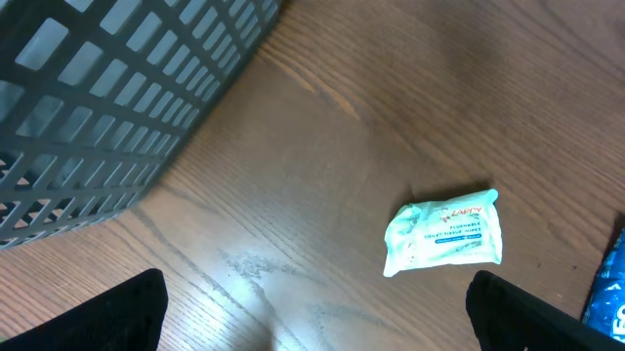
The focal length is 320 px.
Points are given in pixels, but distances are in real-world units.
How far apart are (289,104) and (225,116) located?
0.258ft

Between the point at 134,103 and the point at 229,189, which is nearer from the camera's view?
the point at 134,103

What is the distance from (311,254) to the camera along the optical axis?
0.37 m

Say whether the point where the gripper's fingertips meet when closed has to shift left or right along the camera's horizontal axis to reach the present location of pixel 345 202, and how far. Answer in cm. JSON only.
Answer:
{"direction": "right", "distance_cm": 3.6}

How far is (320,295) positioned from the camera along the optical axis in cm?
36.5

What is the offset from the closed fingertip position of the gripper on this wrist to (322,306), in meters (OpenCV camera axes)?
(0.010, 0.117, 0.269)

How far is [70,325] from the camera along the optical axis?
0.06 m

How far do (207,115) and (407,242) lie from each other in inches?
10.79

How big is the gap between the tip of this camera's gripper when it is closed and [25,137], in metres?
0.18

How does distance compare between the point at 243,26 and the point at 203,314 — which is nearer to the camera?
the point at 243,26

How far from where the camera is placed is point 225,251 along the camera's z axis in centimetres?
37.2

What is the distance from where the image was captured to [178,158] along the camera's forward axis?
0.38 meters

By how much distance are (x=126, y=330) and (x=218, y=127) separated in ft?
1.06

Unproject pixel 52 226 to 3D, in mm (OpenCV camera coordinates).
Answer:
(-205, 40, 245)

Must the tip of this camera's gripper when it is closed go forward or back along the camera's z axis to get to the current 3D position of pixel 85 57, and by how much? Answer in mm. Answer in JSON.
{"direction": "forward", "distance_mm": 72}

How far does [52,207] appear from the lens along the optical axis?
22.5 centimetres

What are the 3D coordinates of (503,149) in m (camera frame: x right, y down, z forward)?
(0.217, -0.031, 0.362)

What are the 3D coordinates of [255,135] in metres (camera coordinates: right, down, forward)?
(-0.070, -0.049, 0.377)

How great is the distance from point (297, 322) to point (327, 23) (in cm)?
35.4

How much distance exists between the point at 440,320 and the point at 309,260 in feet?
0.54

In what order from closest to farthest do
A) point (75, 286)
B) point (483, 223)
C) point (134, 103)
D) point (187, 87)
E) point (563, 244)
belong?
point (134, 103), point (187, 87), point (483, 223), point (563, 244), point (75, 286)

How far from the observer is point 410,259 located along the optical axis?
13.51 inches

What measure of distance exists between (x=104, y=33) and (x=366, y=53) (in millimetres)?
281

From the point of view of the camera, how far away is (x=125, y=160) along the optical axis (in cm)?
27.1

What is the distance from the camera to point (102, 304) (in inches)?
2.82

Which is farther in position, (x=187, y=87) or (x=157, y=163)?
(x=157, y=163)

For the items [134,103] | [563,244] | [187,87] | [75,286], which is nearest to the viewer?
[134,103]
